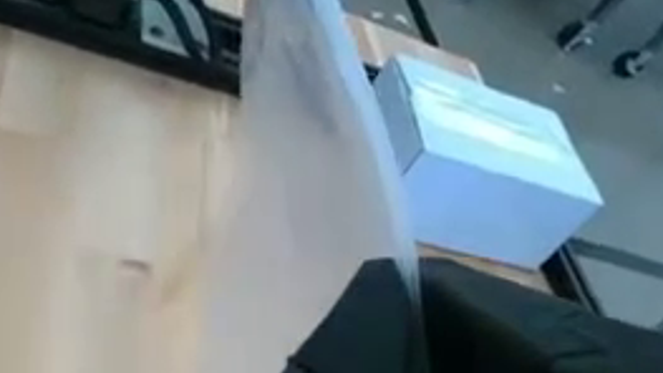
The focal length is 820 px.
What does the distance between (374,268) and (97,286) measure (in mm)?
335

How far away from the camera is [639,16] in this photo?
3.806 m

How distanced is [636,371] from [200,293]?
39.1 centimetres

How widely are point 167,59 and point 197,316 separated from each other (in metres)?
0.205

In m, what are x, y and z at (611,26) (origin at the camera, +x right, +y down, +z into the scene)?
(1.262, -0.724, 3.665)

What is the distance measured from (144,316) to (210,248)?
0.069 m

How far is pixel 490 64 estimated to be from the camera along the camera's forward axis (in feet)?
9.449

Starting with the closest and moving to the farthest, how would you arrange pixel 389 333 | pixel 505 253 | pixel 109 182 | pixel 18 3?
1. pixel 389 333
2. pixel 109 182
3. pixel 18 3
4. pixel 505 253

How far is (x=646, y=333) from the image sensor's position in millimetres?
73

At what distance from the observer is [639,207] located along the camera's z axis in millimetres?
2657

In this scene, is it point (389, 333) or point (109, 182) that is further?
point (109, 182)

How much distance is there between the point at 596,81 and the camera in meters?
3.275

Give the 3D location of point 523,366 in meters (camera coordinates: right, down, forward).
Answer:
(0.016, 0.015, 0.071)

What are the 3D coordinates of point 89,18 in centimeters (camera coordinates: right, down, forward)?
(-15.9, -11.0, 52.8)

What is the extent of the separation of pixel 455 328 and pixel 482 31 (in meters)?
3.085

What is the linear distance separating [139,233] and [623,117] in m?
2.980

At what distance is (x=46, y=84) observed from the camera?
49.3 cm

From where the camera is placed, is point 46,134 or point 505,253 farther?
point 505,253

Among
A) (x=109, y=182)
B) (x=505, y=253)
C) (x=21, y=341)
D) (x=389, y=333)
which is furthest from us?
(x=505, y=253)

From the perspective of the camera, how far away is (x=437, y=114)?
0.548 m

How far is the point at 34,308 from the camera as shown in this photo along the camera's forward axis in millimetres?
382

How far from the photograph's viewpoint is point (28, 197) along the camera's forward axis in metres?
0.425
